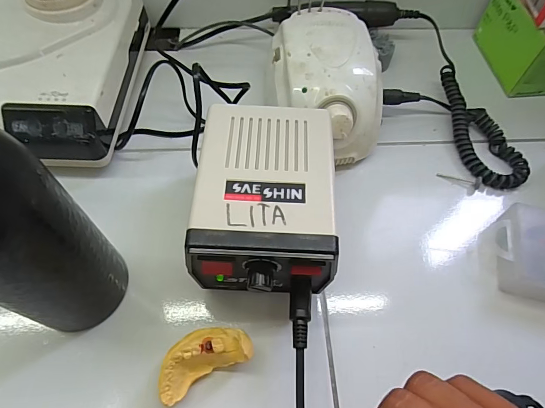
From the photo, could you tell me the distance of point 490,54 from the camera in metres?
0.433

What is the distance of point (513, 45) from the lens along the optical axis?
0.396 metres

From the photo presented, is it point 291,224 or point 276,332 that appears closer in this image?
point 291,224

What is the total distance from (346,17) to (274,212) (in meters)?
0.228

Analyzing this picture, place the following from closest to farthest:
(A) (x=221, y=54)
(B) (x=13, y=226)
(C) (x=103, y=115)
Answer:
(B) (x=13, y=226) < (C) (x=103, y=115) < (A) (x=221, y=54)

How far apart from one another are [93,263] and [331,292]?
18.0 centimetres

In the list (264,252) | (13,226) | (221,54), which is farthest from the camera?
(221,54)

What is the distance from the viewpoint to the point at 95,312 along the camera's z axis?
0.868ft

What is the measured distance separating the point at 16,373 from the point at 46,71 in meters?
0.243

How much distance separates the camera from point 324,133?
0.271 m

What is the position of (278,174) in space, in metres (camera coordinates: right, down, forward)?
(0.004, -0.020, 0.252)

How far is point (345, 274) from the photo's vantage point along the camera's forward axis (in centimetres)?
31.0

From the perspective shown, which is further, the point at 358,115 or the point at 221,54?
the point at 221,54

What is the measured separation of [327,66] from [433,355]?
25.3 centimetres

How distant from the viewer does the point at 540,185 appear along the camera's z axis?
390 mm

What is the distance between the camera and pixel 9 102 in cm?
29.9

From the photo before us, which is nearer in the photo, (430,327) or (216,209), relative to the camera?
(216,209)

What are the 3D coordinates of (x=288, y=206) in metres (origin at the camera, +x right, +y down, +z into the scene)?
(0.011, 0.002, 0.240)

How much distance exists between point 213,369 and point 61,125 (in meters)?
0.228

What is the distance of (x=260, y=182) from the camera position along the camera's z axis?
9.79 inches

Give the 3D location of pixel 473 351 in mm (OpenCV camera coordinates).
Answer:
(158, 115, 284)

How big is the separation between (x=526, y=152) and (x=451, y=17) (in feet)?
0.641

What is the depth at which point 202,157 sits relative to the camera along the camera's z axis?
10.08 inches
